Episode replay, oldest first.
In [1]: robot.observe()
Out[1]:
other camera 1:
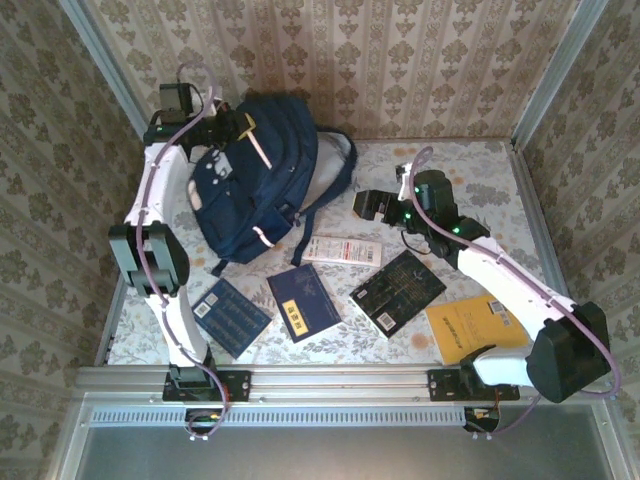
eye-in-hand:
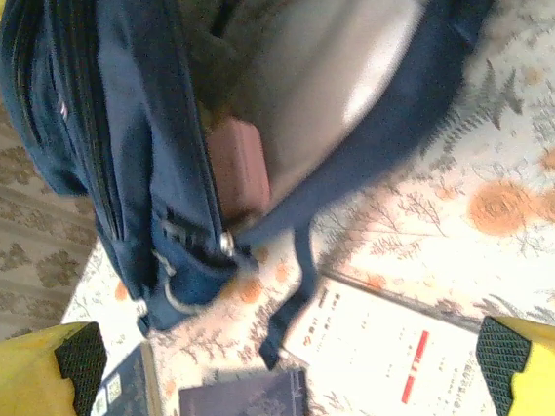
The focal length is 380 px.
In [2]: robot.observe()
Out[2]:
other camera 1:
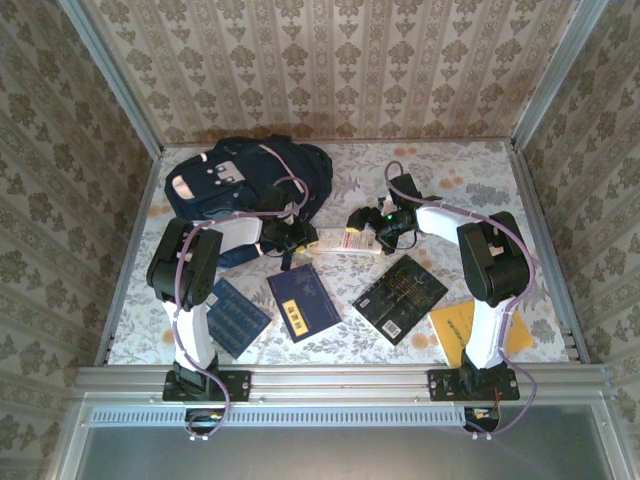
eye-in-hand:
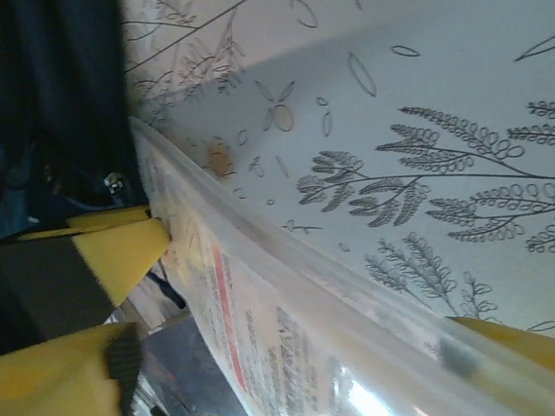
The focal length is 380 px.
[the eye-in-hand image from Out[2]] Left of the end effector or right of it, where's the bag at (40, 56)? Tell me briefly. Left, no doubt.
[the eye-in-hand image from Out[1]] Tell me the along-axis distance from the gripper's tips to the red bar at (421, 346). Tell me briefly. 13.6 centimetres ahead.
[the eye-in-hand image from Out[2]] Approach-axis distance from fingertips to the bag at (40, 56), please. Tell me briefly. Approx. 12.7 centimetres.
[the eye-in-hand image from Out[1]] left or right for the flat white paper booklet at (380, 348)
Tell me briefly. Pretty sure it's right.
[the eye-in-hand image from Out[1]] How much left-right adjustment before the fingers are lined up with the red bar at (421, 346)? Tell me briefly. 10.1 centimetres right or so.
